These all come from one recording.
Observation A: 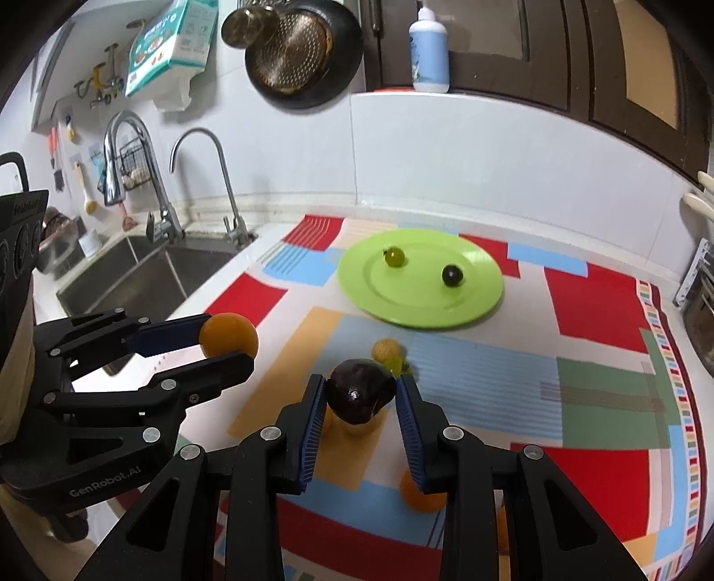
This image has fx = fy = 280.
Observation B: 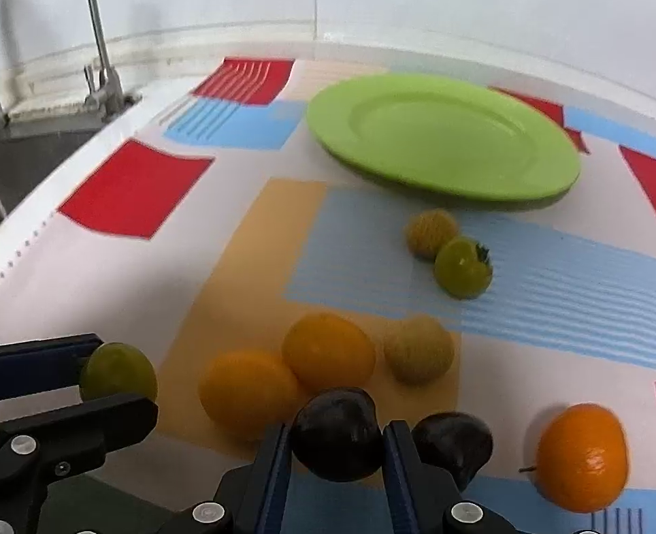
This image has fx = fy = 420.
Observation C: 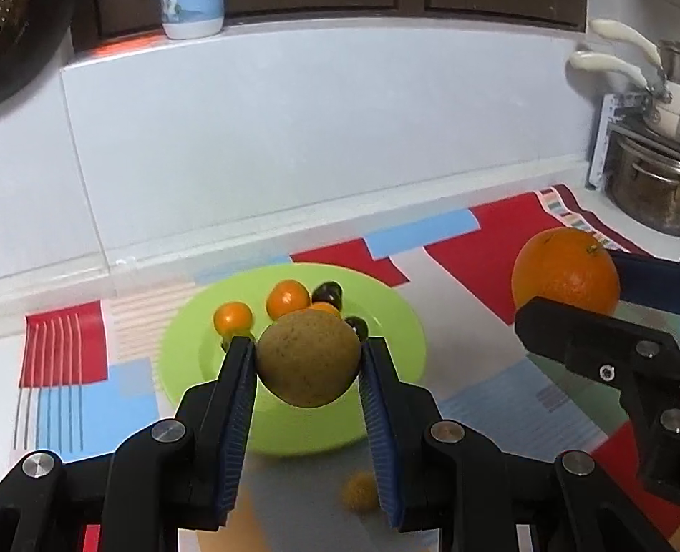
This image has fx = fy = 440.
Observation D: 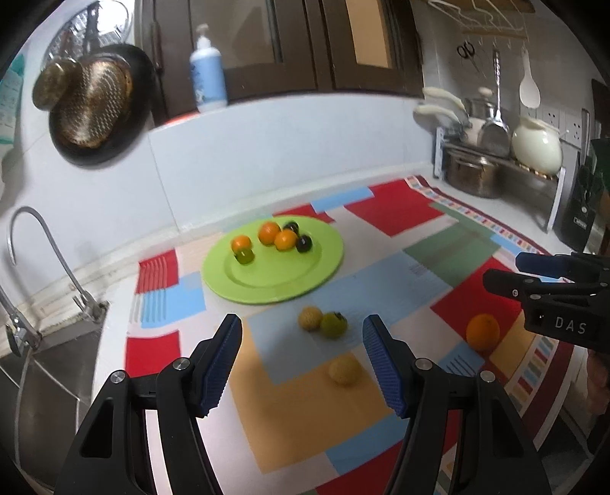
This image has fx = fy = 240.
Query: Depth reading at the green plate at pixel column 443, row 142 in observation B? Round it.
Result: Looks like 31 centimetres.
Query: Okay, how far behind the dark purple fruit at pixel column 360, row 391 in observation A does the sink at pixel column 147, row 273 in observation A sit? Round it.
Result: The gap is 40 centimetres.
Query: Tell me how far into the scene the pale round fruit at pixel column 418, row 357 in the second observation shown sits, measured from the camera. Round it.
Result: The depth is 16 centimetres.
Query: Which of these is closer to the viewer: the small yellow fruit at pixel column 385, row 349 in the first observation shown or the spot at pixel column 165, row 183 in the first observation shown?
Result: The small yellow fruit at pixel column 385, row 349 in the first observation shown, I think.
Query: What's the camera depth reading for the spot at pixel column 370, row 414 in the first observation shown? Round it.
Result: About 11 centimetres.
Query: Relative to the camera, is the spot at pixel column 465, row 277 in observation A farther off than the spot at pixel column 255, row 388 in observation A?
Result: yes
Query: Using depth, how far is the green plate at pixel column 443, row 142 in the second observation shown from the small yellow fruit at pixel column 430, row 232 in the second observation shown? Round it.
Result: The distance is about 14 centimetres.
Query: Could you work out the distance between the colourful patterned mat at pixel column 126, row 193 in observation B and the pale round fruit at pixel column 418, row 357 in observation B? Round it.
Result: Just about 22 centimetres.
